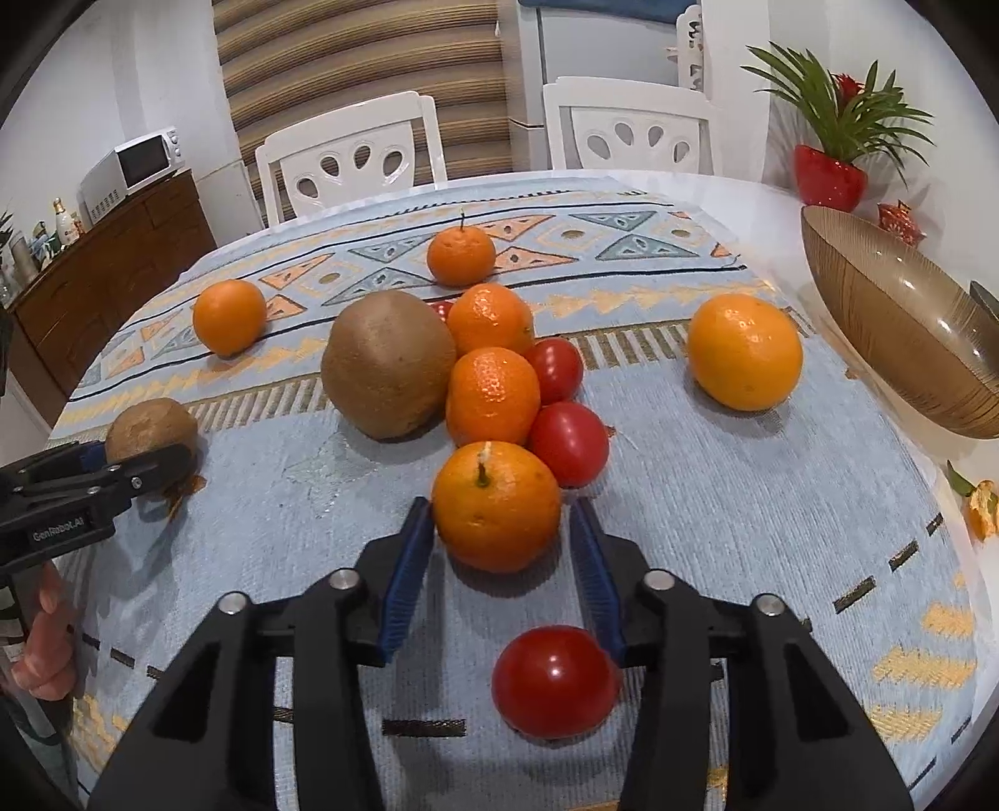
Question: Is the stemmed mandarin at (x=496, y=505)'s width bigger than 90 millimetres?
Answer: No.

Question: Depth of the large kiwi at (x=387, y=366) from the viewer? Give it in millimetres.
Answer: 136 millimetres.

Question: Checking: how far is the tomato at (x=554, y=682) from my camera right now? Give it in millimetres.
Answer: 72 millimetres.

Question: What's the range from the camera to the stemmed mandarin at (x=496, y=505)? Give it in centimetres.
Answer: 10.3 centimetres.

